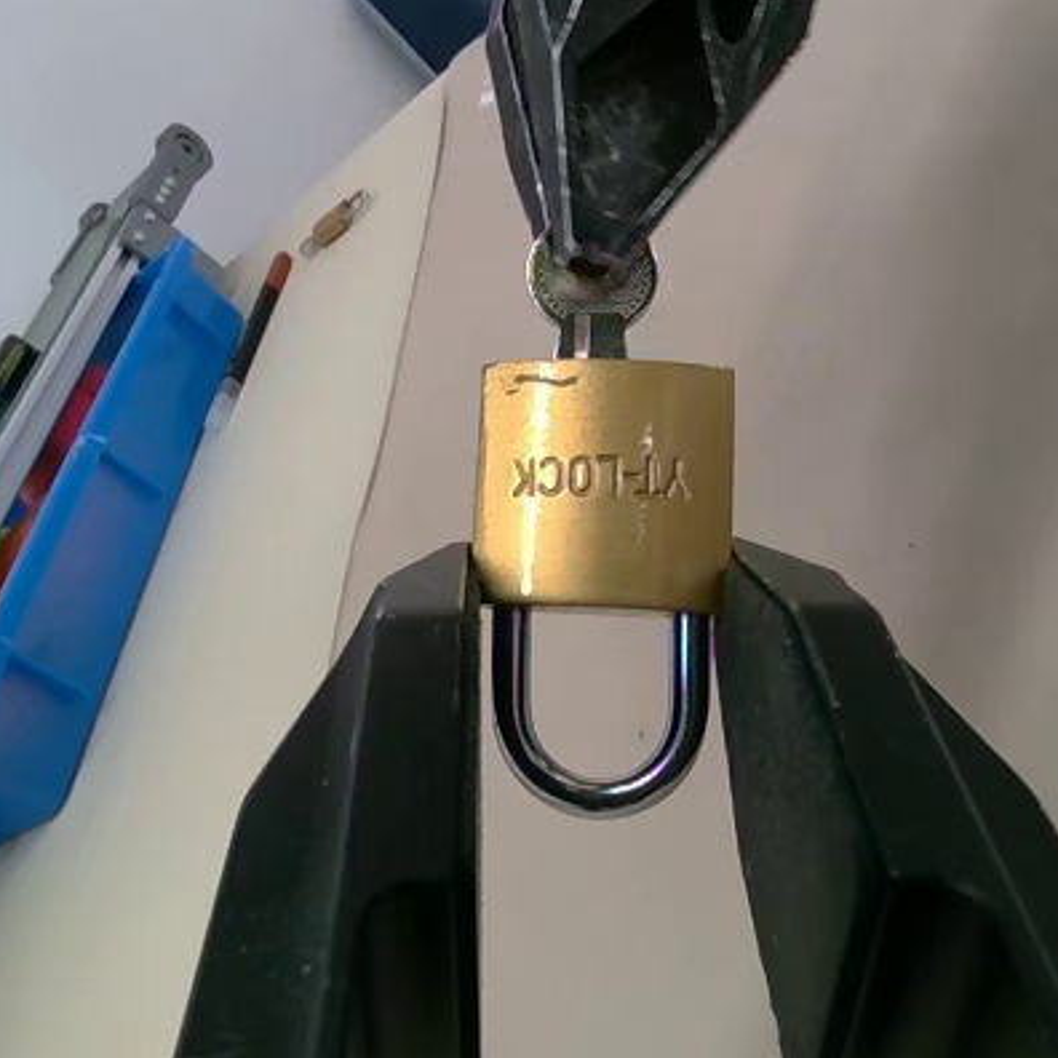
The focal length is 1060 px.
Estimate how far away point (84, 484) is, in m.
0.495
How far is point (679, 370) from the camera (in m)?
0.101
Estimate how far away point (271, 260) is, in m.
0.701
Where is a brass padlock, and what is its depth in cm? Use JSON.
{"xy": [605, 455], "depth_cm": 9.9}
